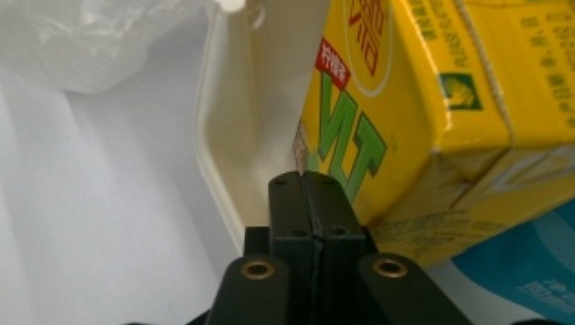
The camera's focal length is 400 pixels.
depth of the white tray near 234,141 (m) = 0.157
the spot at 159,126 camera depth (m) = 0.180
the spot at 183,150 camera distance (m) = 0.176
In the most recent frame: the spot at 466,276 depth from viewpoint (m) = 0.160
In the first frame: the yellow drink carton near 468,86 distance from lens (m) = 0.069
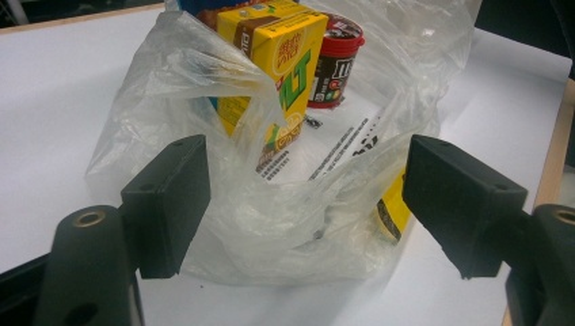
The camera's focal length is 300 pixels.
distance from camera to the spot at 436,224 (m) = 0.092
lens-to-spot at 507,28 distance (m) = 0.560
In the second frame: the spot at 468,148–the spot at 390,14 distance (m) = 0.179
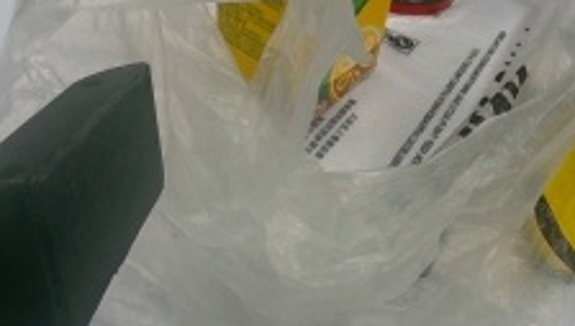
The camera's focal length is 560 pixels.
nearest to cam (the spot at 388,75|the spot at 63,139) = spot at 63,139
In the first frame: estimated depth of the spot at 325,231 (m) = 0.077
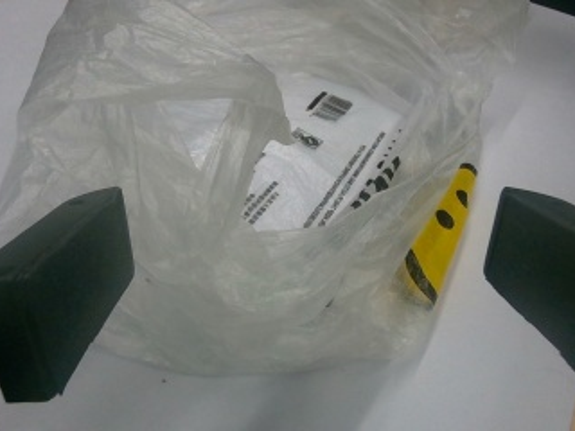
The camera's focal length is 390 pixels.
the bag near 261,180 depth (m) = 0.240
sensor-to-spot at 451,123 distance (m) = 0.284
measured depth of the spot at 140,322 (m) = 0.162
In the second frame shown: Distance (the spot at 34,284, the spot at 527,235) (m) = 0.109
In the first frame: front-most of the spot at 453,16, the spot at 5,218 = spot at 453,16
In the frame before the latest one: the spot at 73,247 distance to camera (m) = 0.072
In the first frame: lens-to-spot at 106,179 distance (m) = 0.165
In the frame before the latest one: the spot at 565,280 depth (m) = 0.175
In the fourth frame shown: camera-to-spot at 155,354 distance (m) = 0.158
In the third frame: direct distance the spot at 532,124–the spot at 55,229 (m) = 0.178
